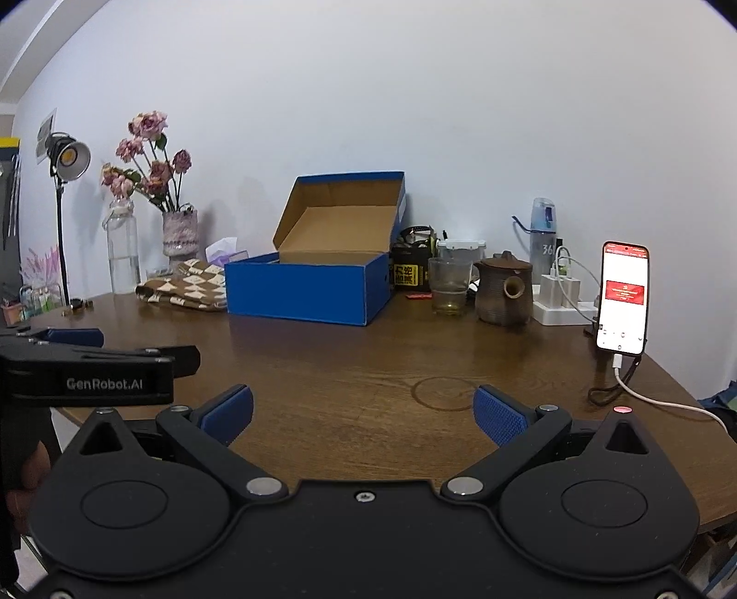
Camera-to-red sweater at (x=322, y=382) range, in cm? I don't see the red sweater anywhere in the frame.
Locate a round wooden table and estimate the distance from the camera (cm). (x=346, y=368), 42.4 cm
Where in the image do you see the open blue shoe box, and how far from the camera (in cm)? (x=303, y=290), 60.4 cm
